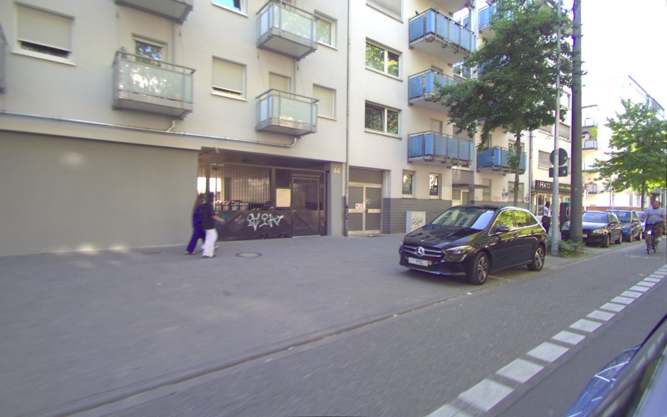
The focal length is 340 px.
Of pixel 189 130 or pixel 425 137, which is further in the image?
pixel 425 137

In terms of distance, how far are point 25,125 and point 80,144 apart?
3.78ft

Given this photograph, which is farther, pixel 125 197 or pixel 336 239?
pixel 336 239

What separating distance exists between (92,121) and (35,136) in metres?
1.33

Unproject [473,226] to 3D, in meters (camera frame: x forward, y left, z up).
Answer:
(7.39, -3.10, -0.46)

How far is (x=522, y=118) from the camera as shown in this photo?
1183 centimetres

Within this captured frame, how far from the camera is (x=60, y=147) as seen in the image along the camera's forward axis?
8.81m

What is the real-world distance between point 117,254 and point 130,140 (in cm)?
305

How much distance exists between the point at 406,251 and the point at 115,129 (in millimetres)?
8211

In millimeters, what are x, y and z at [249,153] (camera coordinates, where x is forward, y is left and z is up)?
(12562, 2896, 1791)

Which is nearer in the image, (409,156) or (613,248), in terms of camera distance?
(613,248)

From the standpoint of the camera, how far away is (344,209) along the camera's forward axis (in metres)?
14.5

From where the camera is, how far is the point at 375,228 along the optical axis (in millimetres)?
16188

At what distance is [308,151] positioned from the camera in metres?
13.1

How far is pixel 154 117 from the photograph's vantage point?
9923 millimetres

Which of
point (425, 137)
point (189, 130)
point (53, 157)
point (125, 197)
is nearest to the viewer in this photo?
point (53, 157)

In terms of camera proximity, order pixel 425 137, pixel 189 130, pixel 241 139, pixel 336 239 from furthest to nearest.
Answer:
pixel 425 137 → pixel 336 239 → pixel 241 139 → pixel 189 130

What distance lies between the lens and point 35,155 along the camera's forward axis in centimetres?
854

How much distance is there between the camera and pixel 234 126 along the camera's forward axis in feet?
37.3

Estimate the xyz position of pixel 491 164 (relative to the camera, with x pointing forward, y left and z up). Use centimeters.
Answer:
(2036, -956, 224)

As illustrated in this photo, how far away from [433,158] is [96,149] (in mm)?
13185

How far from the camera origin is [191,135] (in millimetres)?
10524

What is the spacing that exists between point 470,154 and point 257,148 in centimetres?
1164
